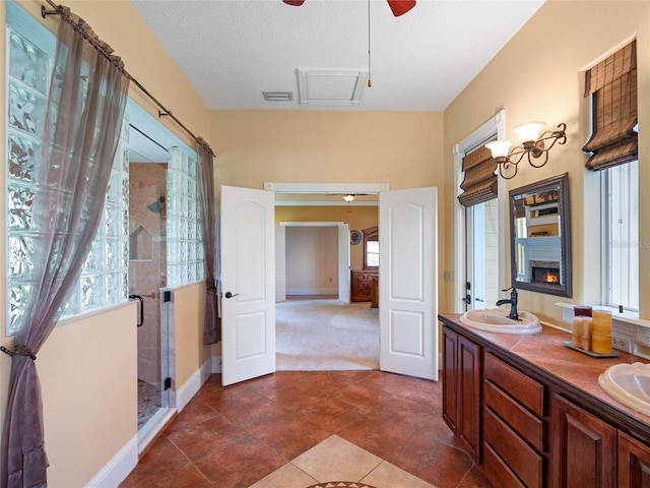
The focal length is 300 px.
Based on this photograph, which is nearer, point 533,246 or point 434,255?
point 533,246

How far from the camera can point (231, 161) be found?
11.8 ft

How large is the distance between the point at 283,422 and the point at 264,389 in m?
0.66

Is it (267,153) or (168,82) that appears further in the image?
(267,153)

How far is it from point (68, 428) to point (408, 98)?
12.6 ft

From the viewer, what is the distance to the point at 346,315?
671 cm

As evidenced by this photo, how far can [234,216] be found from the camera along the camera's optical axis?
127 inches

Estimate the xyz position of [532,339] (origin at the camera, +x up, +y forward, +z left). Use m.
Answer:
(-0.54, 1.71, -1.19)

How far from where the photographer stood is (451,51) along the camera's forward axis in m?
2.54

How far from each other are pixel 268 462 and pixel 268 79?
127 inches

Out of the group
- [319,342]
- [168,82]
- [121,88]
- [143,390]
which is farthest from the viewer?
[319,342]

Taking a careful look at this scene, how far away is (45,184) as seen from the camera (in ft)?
4.21

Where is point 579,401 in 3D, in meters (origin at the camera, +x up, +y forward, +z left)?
(-0.60, 1.14, -0.97)

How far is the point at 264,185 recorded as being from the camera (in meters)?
3.62

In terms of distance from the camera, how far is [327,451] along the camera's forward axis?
2143 mm

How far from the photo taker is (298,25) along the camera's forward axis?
224 cm

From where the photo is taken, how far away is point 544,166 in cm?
206

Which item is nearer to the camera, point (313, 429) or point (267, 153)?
point (313, 429)

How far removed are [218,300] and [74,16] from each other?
249cm

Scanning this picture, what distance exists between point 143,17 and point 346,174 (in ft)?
7.57

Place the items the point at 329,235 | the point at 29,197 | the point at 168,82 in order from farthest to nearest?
the point at 329,235 > the point at 168,82 > the point at 29,197

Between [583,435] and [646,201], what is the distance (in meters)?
1.11

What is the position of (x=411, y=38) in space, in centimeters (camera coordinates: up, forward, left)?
(162, 237, -68)
